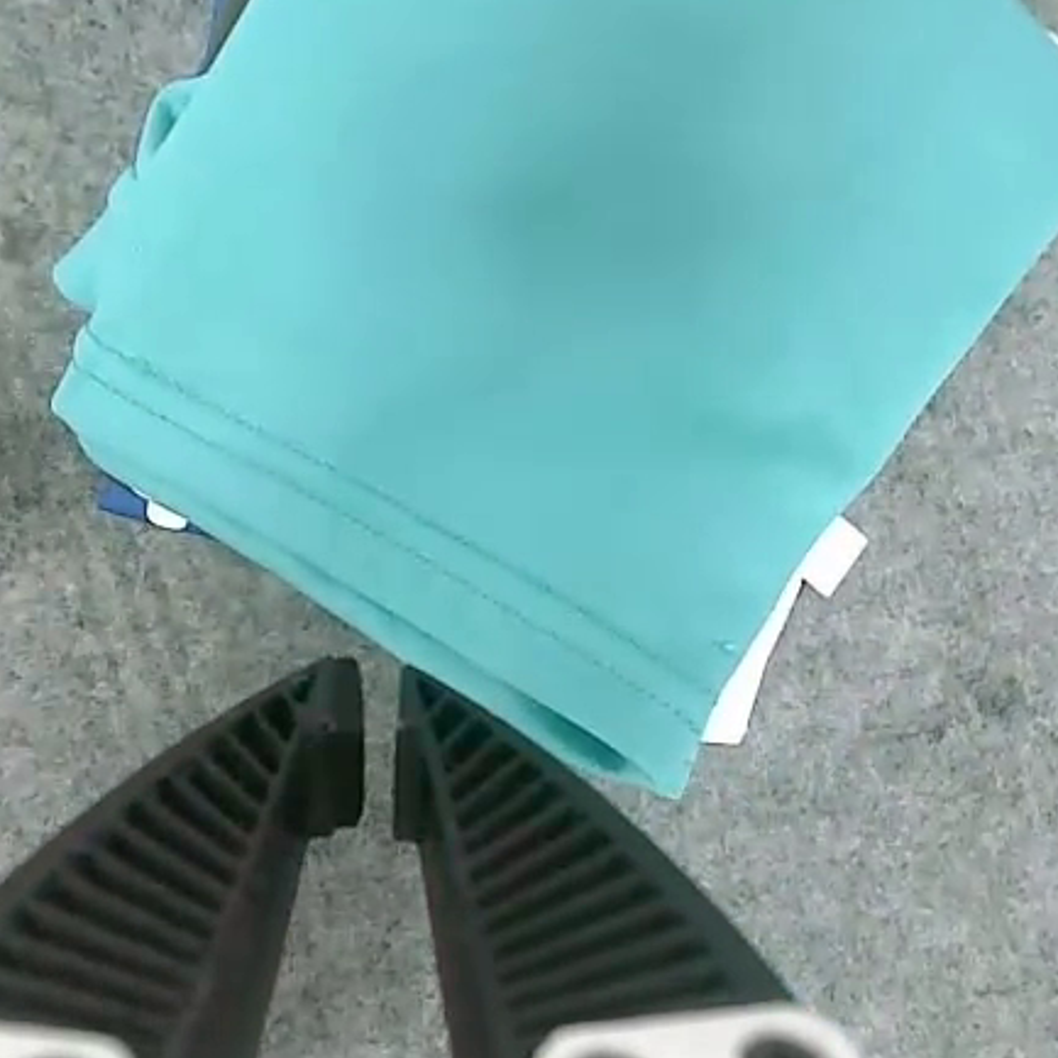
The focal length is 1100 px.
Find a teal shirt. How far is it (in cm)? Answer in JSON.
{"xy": [612, 245], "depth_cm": 19.4}
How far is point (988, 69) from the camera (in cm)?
19.8
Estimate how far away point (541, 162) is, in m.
0.19
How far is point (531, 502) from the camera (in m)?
0.20
